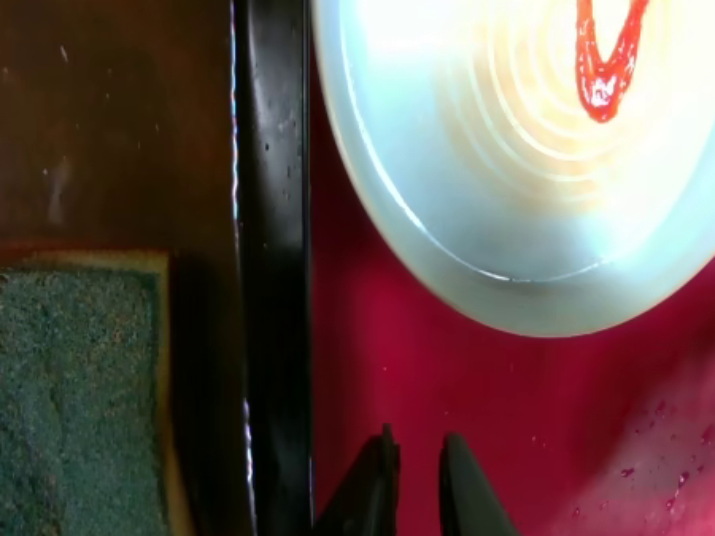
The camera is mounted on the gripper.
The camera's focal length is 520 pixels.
**Question:** how much distance between gripper fingers and the green sponge at [38, 395]
**Answer:** 7.3 centimeters.

